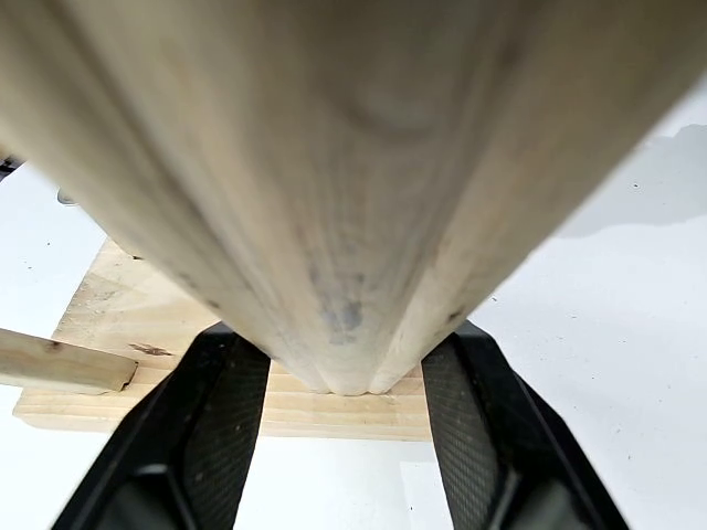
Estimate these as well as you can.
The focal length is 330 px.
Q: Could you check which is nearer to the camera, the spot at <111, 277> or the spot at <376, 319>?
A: spot at <376, 319>
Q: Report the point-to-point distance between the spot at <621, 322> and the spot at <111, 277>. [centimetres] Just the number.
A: 30.2
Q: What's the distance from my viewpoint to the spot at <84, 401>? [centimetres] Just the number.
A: 16.5
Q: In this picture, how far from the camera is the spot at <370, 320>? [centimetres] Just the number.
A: 6.2
